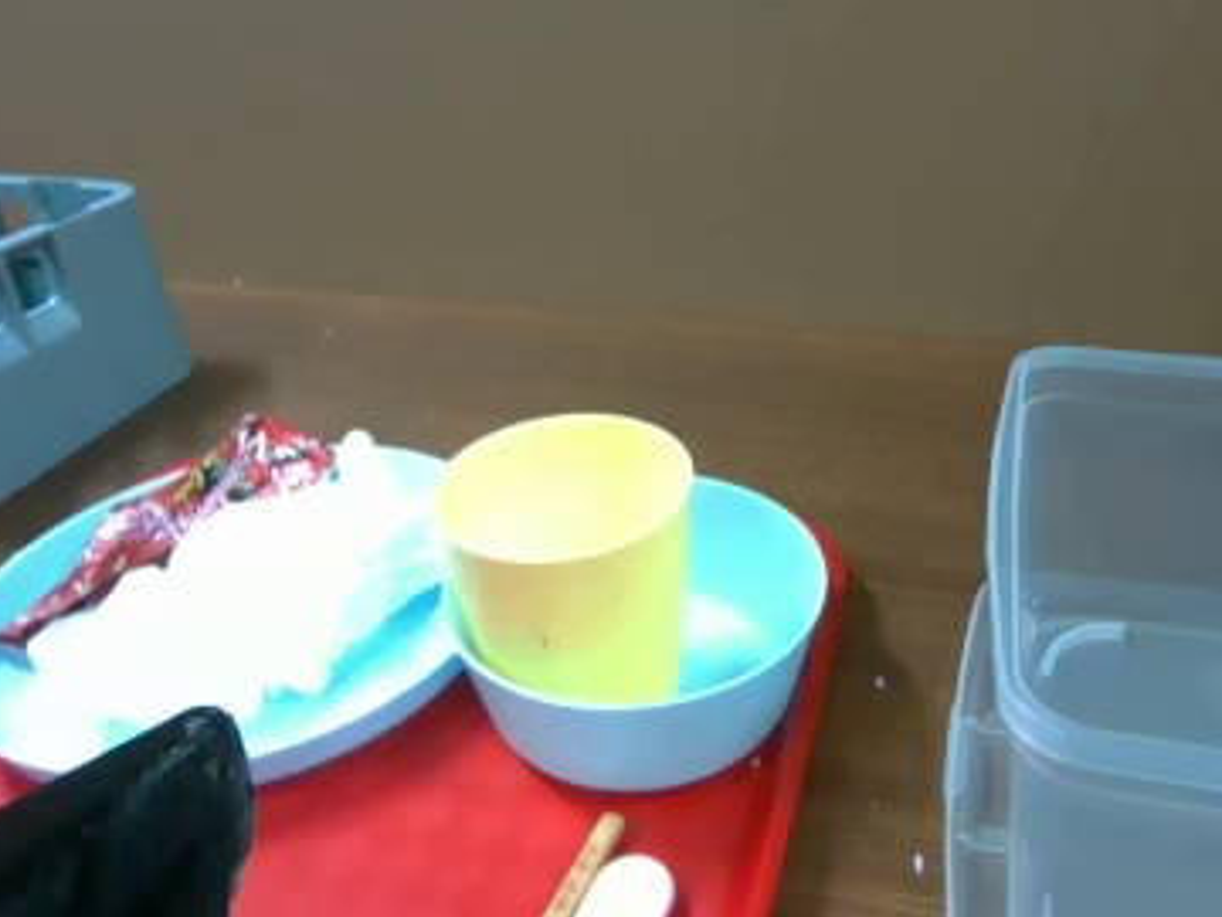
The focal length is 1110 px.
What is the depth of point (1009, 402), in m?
0.34
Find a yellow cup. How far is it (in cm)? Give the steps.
Pixel: (565, 494)
Endpoints: (552, 694), (571, 417)
Size in pixels = √((571 − 552)² + (694 − 417)²) = 278 px
Actual size ≈ 8.7 cm
Distance from the camera = focal length × actual size / size in pixels = 1110 × 8.7 / 278 = 34.7 cm
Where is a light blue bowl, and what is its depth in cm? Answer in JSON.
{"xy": [626, 748], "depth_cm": 31.0}
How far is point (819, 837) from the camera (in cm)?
31.8
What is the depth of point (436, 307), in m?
0.67
